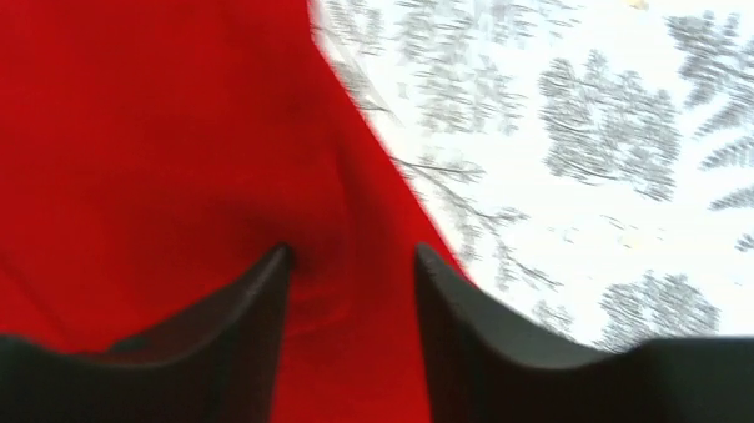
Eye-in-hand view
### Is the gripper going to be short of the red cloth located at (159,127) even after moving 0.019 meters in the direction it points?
yes

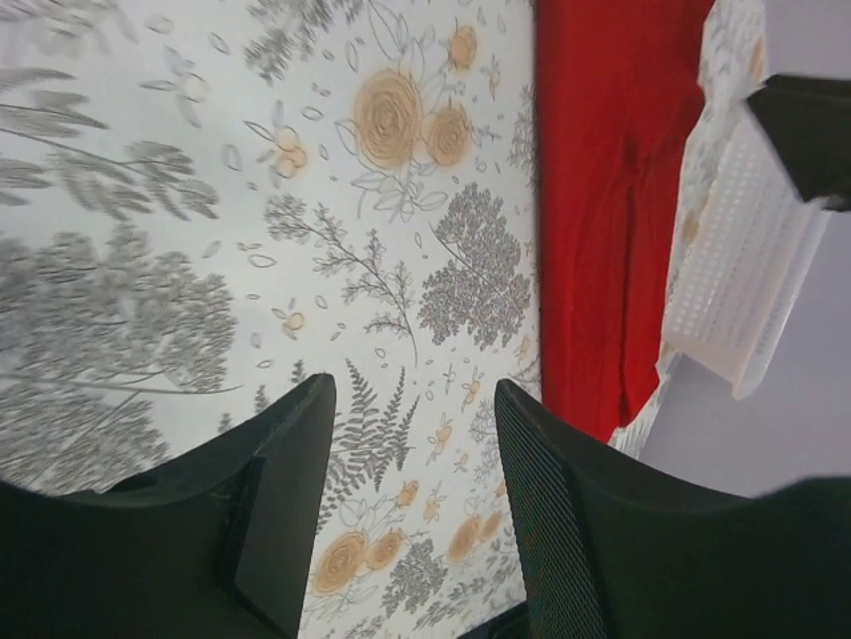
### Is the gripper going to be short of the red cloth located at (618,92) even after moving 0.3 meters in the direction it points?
no

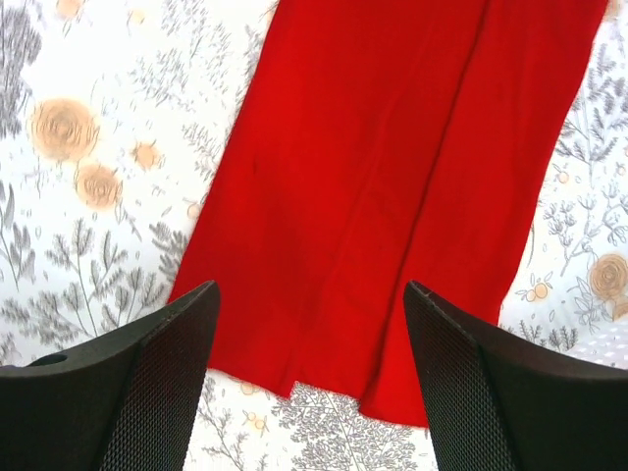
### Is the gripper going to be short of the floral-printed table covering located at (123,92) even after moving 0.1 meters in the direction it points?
yes

